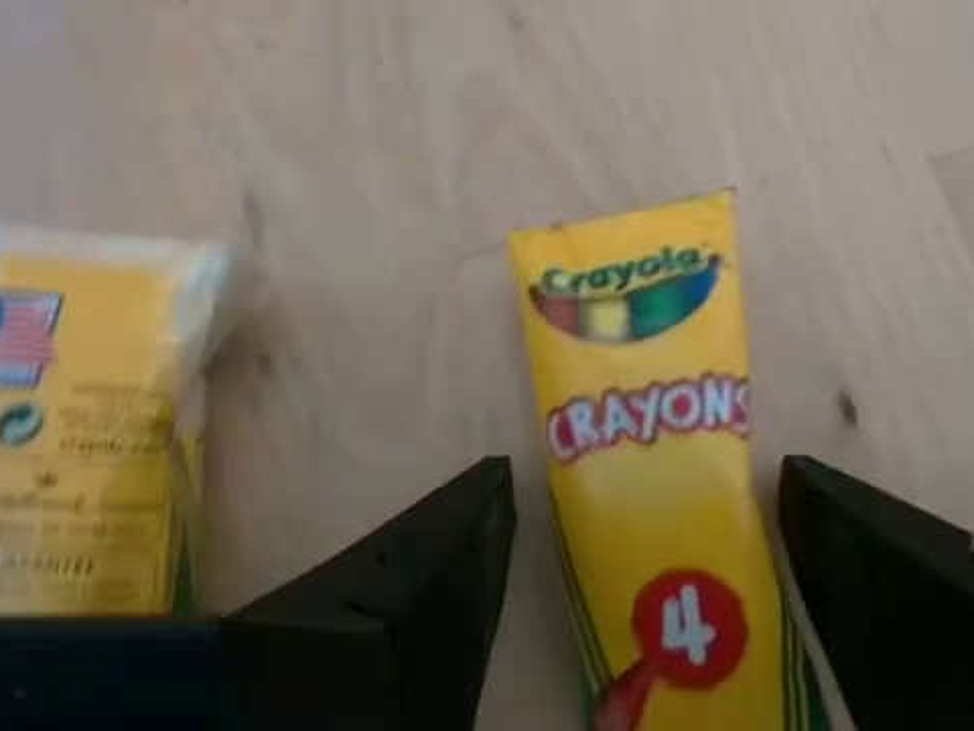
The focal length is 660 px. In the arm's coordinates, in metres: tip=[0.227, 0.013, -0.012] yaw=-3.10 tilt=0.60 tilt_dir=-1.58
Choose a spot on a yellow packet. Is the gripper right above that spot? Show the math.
Yellow packet: pixel (625, 277)
Going straight down, the gripper lands at: (645, 482)
Offset right in the image ~ -0.006 m
Offset up in the image ~ 0.027 m
Image right, in the arm's axes = (cos(yaw), sin(yaw)) = (cos(-3.10), sin(-3.10)) = (-0.999, -0.042)
Image up, in the arm's axes = (-sin(yaw), cos(yaw)) = (0.042, -0.999)
Move = offset right * image right + offset up * image up = -0.006 * (-0.999, -0.042) + 0.027 * (0.042, -0.999) = (0.007, -0.027) m
Target = tip + move = (0.227, 0.013) + (0.007, -0.027) = (0.234, -0.014) m
Distance to move = sqrt(0.007**2 + (-0.027)**2) = 0.028 m
Lined up (within 0.02 m)? 0.028 >= 0.02, so no
